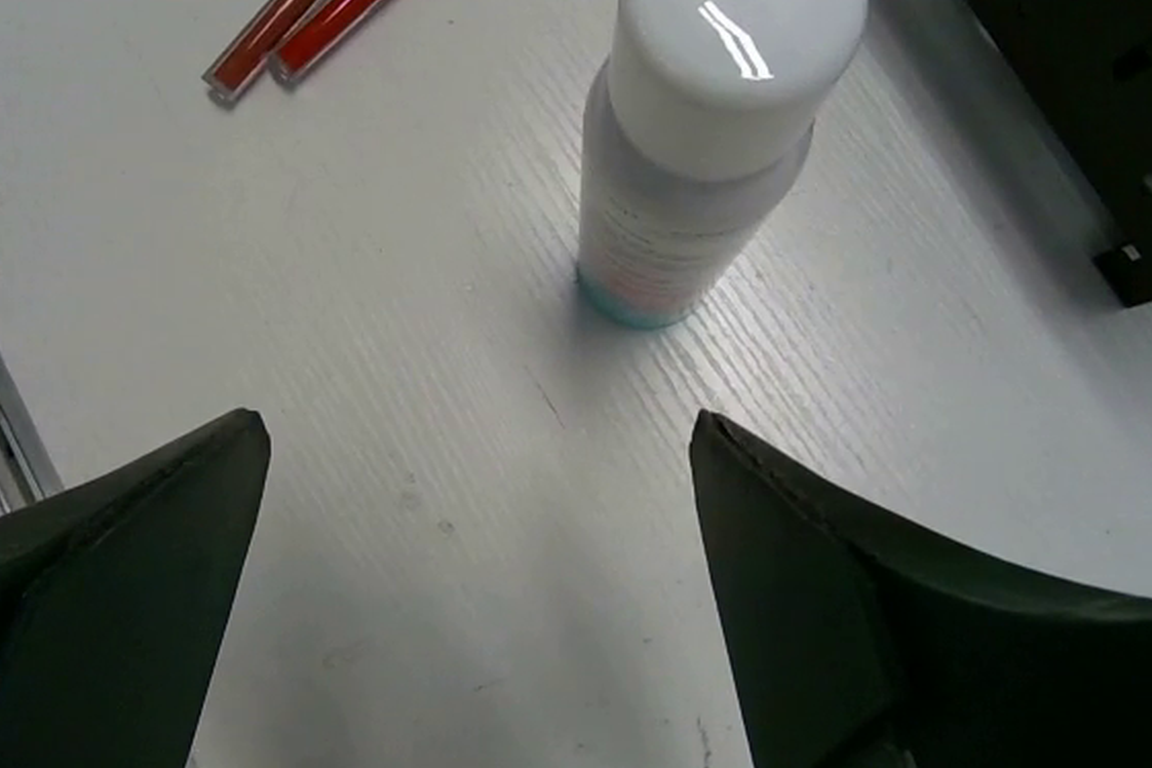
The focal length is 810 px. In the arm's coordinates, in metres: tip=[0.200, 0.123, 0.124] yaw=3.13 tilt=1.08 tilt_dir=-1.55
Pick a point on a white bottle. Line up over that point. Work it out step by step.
White bottle: at (742, 13)
Where the gripper would land: (512, 461)
Gap right in the image ≈ 0.040 m
Gap up in the image ≈ 0.054 m
Image right, in the arm's axes = (cos(yaw), sin(yaw)) = (cos(3.13), sin(3.13)) = (-1.000, 0.012)
Image up, in the arm's axes = (-sin(yaw), cos(yaw)) = (-0.012, -1.000)
Move = gap right · image right + gap up · image up = 0.040 · (-1.000, 0.012) + 0.054 · (-0.012, -1.000) = (-0.041, -0.054) m
Target = tip + move = (0.200, 0.123) + (-0.041, -0.054) = (0.159, 0.069) m
Length of the move = √((-0.041)² + (-0.054)²) = 0.068 m
Lined up already (within 0.02 m)? 0.068 ≥ 0.02, so no
